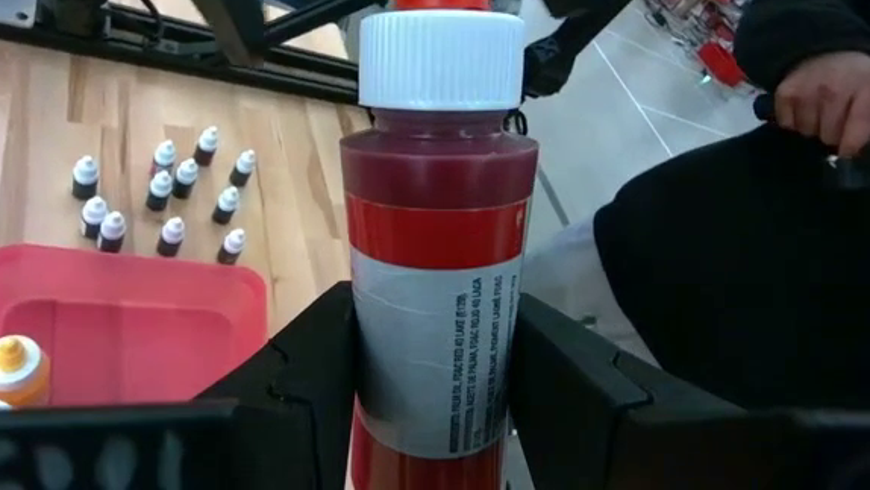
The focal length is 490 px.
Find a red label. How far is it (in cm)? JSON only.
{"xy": [417, 238], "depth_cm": 7.6}
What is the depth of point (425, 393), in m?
0.08
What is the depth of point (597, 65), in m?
4.04
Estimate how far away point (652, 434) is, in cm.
5.4
